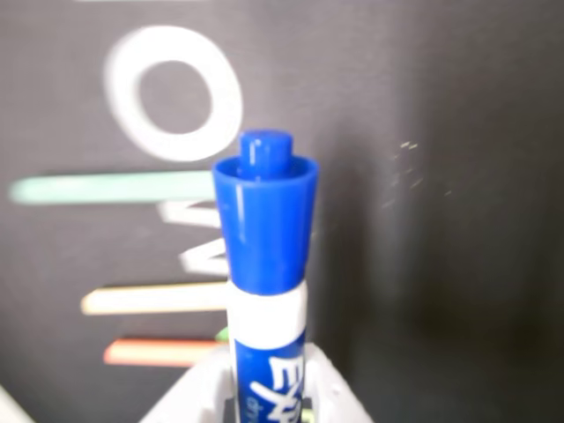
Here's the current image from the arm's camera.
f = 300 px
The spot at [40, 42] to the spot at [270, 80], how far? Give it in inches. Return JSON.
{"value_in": 3}

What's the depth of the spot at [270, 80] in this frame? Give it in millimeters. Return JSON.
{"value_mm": 87}

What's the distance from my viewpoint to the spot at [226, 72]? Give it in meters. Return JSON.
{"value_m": 0.09}

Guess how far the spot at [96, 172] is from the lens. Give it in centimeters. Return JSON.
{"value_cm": 11}

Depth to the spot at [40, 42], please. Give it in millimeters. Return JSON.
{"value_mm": 90}

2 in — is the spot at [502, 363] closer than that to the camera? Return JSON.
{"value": false}

